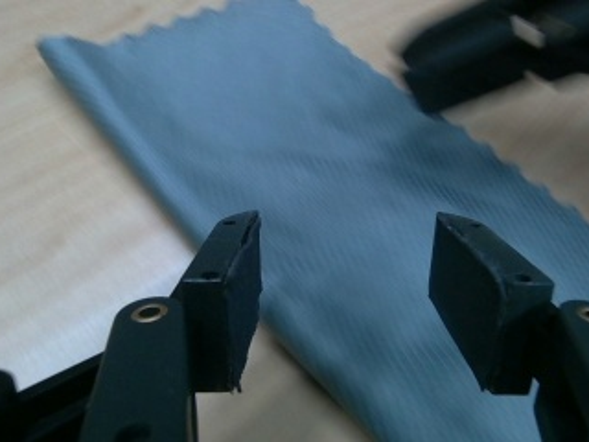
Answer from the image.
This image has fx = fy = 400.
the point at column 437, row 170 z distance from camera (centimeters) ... 15.8
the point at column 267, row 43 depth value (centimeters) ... 19.2
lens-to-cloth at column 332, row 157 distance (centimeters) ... 15.8
